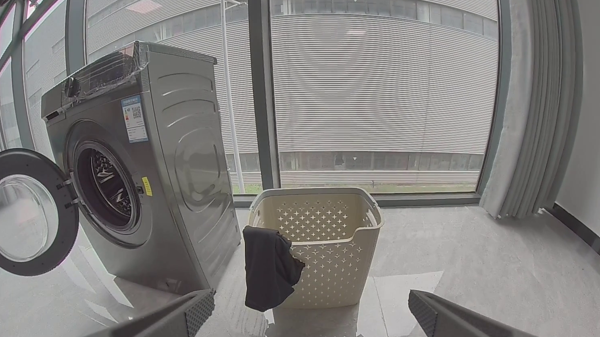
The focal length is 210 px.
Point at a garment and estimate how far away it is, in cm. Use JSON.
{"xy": [274, 269], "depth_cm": 49.8}
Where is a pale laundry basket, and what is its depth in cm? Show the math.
Location: (330, 226)
Endpoints: (314, 187), (318, 307)
Size in the image = sqrt((318 - 314)**2 + (307 - 187)**2) = 120 px
Actual size ~ 41.3 cm
Distance from the camera = focal length * actual size / size in the image = 210 * 41.3 / 120 = 72.3 cm
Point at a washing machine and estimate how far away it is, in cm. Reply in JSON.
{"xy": [137, 173], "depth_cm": 46.5}
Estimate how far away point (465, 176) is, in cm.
124.9
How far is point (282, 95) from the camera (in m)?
1.09
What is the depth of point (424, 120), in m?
1.11
